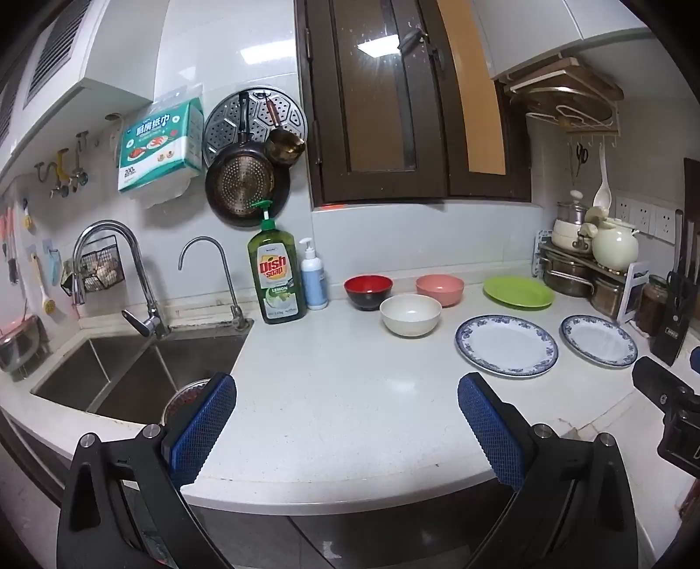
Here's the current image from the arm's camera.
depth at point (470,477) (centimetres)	23.9
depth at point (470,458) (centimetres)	26.1
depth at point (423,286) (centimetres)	69.4
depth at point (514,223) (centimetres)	71.8
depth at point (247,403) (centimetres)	39.1
